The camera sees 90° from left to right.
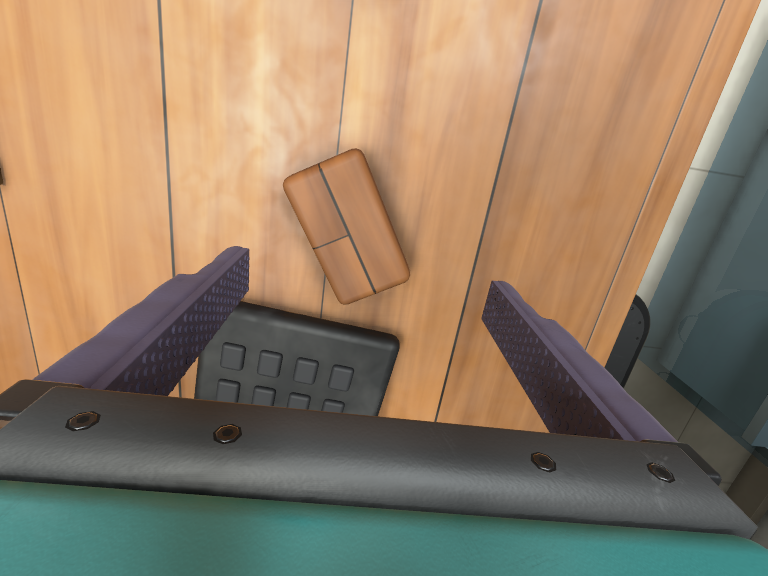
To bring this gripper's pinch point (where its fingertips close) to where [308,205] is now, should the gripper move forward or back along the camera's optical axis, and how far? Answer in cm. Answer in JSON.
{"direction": "forward", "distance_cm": 9.9}

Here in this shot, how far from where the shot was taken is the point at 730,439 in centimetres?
156.0

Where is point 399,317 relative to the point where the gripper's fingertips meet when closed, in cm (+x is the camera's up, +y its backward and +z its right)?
(-3.1, -17.8, 2.3)

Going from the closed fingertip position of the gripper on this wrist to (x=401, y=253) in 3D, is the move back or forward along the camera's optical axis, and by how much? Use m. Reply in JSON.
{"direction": "forward", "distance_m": 0.122}

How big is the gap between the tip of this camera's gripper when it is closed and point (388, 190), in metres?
0.156

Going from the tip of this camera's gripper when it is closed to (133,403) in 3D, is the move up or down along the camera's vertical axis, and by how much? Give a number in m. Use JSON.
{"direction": "down", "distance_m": 0.023}

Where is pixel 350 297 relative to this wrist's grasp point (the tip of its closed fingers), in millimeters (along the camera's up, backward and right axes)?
(-10, -130, -22)

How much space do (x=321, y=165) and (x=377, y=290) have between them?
11.3 cm

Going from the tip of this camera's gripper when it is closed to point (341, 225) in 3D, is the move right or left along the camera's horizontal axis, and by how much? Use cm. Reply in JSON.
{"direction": "left", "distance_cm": 2.8}

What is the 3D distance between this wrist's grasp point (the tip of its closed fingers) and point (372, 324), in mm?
184

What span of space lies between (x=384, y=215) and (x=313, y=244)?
64 millimetres

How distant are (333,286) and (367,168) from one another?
4.06 inches

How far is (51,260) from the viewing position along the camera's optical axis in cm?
35.2

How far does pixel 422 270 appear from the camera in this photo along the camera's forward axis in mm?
368

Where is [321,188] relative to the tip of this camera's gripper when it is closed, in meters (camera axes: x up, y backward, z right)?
(0.077, -0.094, -0.042)

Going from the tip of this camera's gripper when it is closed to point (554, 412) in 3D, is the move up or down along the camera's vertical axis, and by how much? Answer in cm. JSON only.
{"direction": "down", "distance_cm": 4.5}

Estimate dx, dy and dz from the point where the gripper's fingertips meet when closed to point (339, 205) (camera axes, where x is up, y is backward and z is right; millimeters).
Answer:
(64, -100, -29)

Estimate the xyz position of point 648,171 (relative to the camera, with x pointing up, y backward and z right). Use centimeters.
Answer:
(10.3, -34.1, 23.4)

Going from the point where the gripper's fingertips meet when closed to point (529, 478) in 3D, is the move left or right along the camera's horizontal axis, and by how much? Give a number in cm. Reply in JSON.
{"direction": "right", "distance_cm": 3.3}

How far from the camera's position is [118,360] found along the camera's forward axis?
0.099 meters
